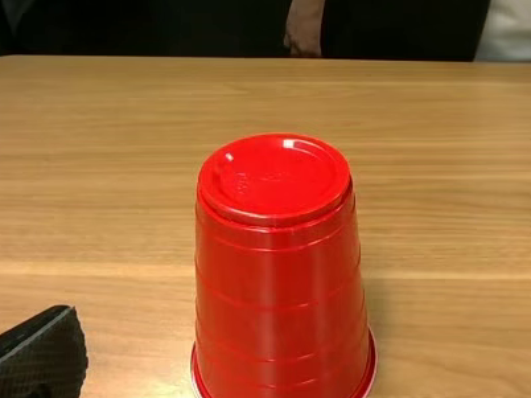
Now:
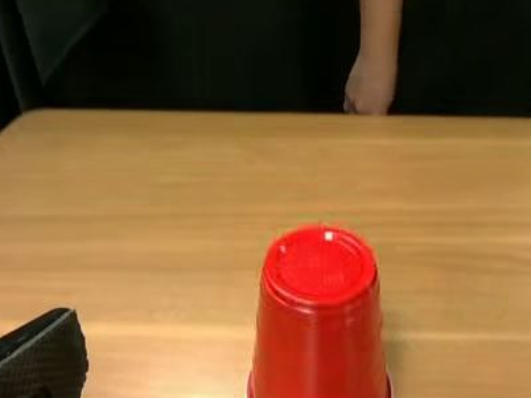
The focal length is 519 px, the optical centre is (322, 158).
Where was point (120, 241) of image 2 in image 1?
[86, 178]
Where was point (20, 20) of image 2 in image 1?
out of view
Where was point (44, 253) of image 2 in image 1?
out of view
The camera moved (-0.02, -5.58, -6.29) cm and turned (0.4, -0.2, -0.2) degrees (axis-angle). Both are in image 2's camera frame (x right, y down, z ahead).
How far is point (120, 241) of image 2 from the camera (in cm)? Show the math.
In image 1: (86, 178)
Lens distortion: small
Without the rotation = (86, 178) rotated by (-0.4, 0.2, 0.2) degrees = (88, 181)
Disparity in y = 181 - 241 = -60 px
Pixels from centre = 181 - 158 = 23 px
Depth = (focal length * move down - pixels from centre * move ahead) / disparity = (519 * (-5.58) - 23 * (-6.29)) / (-60) = (-2896.02 - (-144.67)) / (-60) = -2751.35 / (-60) = 45.9 cm
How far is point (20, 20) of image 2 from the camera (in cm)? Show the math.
In image 1: out of view, so can't triangulate
Estimated depth ≈ 68.8 cm
